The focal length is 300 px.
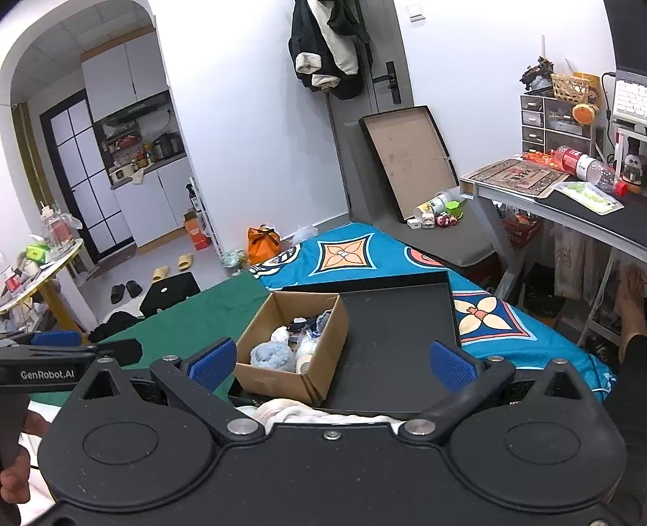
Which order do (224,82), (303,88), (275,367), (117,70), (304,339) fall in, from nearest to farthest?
(275,367) → (304,339) → (224,82) → (303,88) → (117,70)

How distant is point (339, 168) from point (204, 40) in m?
1.210

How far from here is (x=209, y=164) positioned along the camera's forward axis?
154.4 cm

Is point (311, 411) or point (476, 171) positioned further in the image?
point (476, 171)

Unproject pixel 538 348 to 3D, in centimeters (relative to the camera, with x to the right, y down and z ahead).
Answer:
(37.1, 14.8, 43.8)

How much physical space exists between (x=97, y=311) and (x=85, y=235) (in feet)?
4.364

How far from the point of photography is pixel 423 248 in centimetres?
85.7

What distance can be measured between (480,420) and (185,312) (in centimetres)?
88.5

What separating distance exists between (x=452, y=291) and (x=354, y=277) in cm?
26.9

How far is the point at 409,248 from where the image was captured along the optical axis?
81.5 cm

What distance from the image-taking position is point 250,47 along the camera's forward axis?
1.334 meters

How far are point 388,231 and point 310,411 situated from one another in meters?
0.722

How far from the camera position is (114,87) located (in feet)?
6.101

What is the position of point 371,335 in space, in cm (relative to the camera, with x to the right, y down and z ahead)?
(7.8, 13.5, 58.3)

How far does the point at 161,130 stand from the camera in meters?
2.506

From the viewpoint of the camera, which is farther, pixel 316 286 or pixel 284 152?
pixel 284 152

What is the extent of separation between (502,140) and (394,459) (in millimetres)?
1097

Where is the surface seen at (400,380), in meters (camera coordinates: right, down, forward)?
(0.115, 0.192, 0.479)

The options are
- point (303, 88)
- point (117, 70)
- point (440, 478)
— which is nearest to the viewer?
point (440, 478)

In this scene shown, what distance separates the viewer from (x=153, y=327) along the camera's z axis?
0.767 metres

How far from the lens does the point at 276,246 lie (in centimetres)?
170.3

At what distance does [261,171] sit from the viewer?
5.576 feet

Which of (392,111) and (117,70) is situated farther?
(117,70)
